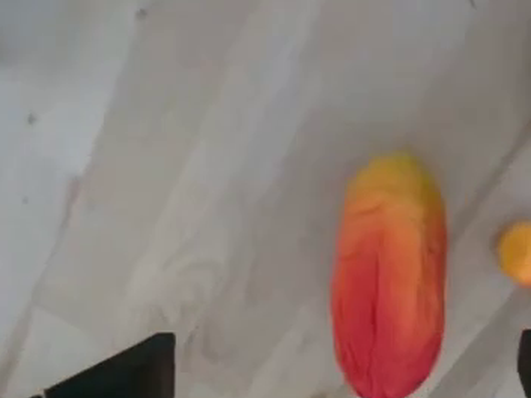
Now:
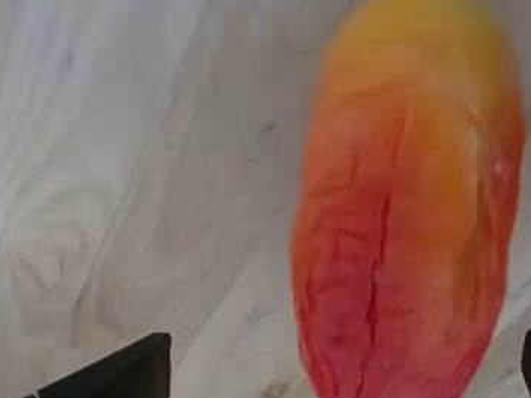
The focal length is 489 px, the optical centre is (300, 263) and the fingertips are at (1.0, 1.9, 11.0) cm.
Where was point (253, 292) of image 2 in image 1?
[302, 330]
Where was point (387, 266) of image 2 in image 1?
[379, 295]
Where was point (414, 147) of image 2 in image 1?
[390, 236]
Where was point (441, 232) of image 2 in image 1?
[405, 277]
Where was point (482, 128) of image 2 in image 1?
[421, 224]
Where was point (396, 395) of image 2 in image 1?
[389, 371]
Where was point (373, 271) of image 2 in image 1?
[373, 298]
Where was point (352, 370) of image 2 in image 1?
[365, 355]
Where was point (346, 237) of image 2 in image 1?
[358, 282]
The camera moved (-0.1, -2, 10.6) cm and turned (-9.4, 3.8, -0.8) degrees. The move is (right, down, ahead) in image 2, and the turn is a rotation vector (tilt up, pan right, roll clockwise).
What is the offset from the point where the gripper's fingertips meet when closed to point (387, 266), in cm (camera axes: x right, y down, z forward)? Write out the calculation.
In image 1: (379, 295)
Lens distortion: small
Without the rotation = (379, 295) rotated by (9.4, -3.8, 0.8) degrees = (346, 215)
Parallax in y = 215 - 266 = -51 px
Pixels from centre = 215 - 263 = -48 px
Depth = (focal length · move down - pixels from centre · move ahead) / parallax = (489 · (-2) - (-48) · 10.6) / (-51) = (-978 - (-508.8)) / (-51) = -469.2 / (-51) = 9.2 cm
Right of the camera = (x - centre x) · depth / focal length = (387 - 300) · 9.2 / 489 = 1.6 cm
Down from the camera = (y - centre y) · depth / focal length = (266 - 263) · 9.2 / 489 = 0.1 cm
From the fingertips = (right, down, depth) - fingertips = (1.6, 0.1, 9.2) - (1.0, 1.9, 11.0) = (0.6, -1.8, -1.8) cm
Between the fingers? no
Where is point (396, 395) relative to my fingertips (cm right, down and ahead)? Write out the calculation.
In image 1: (389, 371)
Lens distortion: small
Without the rotation = (389, 371) rotated by (9.4, -3.8, 0.8) degrees = (353, 289)
Parallax in y = 289 - 395 = -106 px
Pixels from centre = 289 - 263 = 26 px
Depth = (focal length · move down - pixels from centre · move ahead) / parallax = (489 · (-2) - 26 · 10.6) / (-106) = (-978 - 275.6) / (-106) = -1253.6 / (-106) = 11.8 cm
Right of the camera = (x - centre x) · depth / focal length = (396 - 300) · 11.8 / 489 = 2.3 cm
Down from the camera = (y - centre y) · depth / focal length = (395 - 263) · 11.8 / 489 = 3.2 cm
From the fingertips = (right, down, depth) - fingertips = (2.3, 3.2, 11.8) - (1.0, 1.9, 11.0) = (1.3, 1.3, 0.8) cm
Between the fingers? maybe
